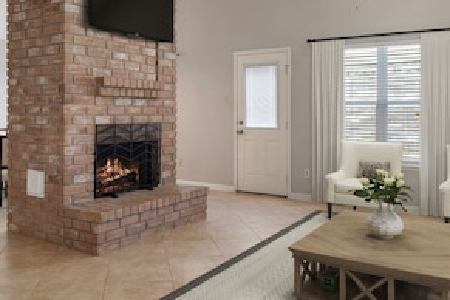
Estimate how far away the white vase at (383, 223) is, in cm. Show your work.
Opposite edges: (384, 202), (384, 239)
Real span ~ 24.5 cm
Span in pixels = 239 - 202 = 37 px
Focal length ~ 440 px
Depth = focal length * real span / span in pixels = 440 * 24.5 / 37 = 291.4 cm
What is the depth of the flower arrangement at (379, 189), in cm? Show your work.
Opposite edges: (359, 180), (411, 198)
Real span ~ 37.2 cm
Span in pixels = sqrt((411 - 359)**2 + (198 - 180)**2) = 55 px
Depth = focal length * real span / span in pixels = 440 * 37.2 / 55 = 297.6 cm
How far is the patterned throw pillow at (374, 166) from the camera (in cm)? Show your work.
Opposite edges: (357, 169), (390, 170)
Real span ~ 37.5 cm
Span in pixels = sqrt((390 - 357)**2 + (170 - 169)**2) = 33 px
Depth = focal length * real span / span in pixels = 440 * 37.5 / 33 = 500.0 cm
